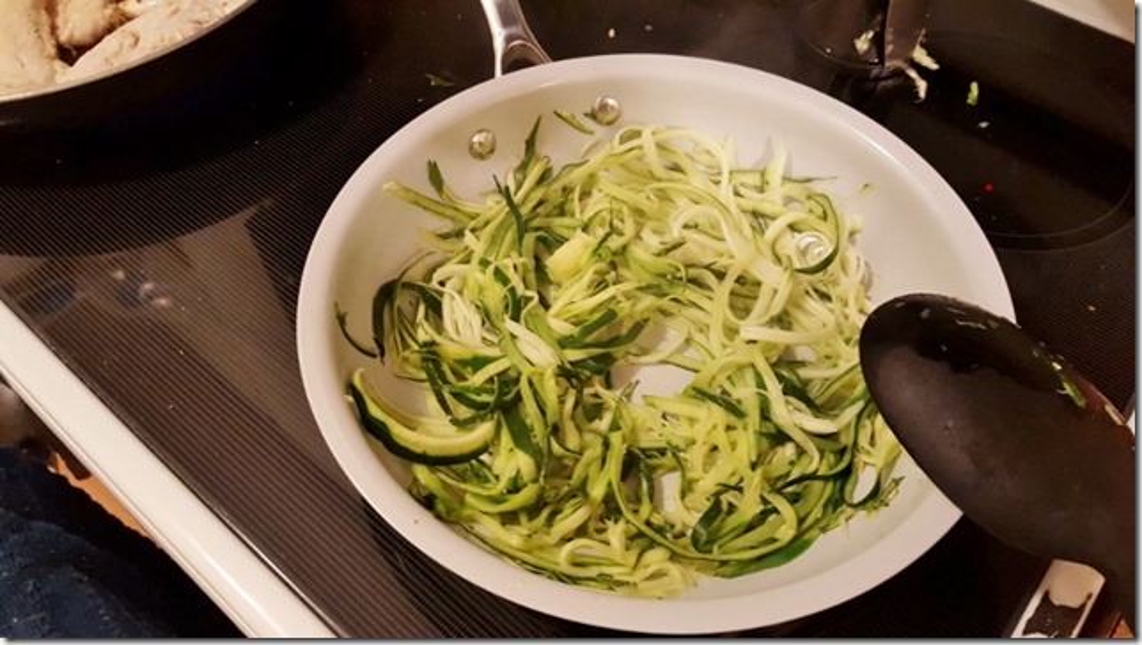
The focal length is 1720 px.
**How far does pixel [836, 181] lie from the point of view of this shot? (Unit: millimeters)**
Looks like 655mm.

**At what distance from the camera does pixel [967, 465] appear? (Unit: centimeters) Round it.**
It's 52cm away.

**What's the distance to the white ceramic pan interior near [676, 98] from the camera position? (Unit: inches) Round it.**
About 26in.

